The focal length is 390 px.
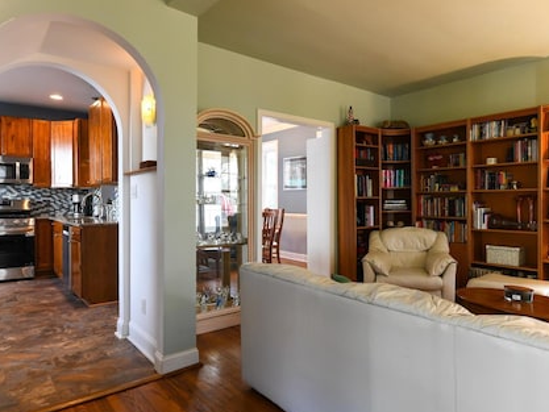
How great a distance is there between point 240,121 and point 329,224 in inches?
71.1

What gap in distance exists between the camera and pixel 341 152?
16.2 feet

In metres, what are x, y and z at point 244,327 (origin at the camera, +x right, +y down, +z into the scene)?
(-0.18, 0.74, 2.36)

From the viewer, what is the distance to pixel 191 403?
224cm

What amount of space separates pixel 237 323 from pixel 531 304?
2.55 meters

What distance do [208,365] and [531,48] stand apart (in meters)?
4.16

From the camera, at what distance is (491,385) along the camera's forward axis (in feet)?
3.50

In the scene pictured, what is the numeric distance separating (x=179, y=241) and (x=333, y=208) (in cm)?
264

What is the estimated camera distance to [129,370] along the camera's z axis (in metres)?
2.76

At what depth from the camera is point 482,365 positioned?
3.57 ft

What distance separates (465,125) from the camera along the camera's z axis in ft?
14.8

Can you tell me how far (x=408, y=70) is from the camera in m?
4.43

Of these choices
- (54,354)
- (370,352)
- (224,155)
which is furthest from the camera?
(224,155)

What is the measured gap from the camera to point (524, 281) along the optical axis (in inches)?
135

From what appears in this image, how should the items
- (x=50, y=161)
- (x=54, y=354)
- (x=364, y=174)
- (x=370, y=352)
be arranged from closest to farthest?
(x=370, y=352)
(x=54, y=354)
(x=364, y=174)
(x=50, y=161)

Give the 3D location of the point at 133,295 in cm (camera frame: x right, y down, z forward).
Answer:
(-116, 75, 335)

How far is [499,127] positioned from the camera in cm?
420

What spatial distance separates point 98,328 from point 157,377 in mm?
1415

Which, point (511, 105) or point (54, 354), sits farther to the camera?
point (511, 105)

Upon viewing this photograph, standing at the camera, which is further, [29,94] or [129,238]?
[29,94]

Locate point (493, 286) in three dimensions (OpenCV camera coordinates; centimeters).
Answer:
(202, 74, 337)

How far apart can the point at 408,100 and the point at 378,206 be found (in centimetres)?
161

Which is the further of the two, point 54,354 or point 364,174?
point 364,174
